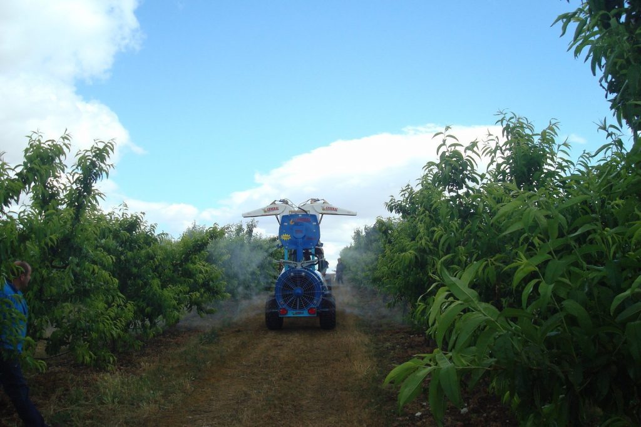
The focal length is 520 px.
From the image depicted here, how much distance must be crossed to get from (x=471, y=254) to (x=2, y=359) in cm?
443

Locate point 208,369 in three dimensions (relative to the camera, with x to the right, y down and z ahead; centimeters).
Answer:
(-197, 274, 907)

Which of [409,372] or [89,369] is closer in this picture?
[409,372]

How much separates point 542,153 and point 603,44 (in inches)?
112

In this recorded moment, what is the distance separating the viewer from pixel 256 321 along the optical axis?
16703 mm

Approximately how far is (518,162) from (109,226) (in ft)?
20.4

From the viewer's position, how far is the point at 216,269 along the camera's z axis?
14133 mm

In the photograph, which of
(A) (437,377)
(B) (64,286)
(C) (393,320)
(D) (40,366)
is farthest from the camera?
(C) (393,320)

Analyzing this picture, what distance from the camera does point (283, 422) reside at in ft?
19.6

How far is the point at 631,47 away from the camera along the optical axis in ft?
8.07

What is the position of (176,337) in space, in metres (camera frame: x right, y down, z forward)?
(-3.67, 3.17, 13.15)

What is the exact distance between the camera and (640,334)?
5.60 feet

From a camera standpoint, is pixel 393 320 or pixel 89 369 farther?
pixel 393 320

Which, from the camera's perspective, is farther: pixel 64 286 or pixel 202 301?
pixel 202 301

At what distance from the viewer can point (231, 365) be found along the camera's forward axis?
948 centimetres

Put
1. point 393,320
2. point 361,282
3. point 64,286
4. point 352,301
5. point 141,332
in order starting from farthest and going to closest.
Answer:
point 361,282 > point 352,301 > point 393,320 > point 141,332 > point 64,286

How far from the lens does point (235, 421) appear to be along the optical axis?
19.9 ft

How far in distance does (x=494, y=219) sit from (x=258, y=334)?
12.3m

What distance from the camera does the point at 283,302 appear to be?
14148 mm

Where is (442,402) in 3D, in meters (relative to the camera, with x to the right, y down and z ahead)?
(0.40, 0.62, 1.70)

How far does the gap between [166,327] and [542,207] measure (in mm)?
13421

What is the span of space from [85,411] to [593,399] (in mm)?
5997

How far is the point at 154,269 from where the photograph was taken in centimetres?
1089
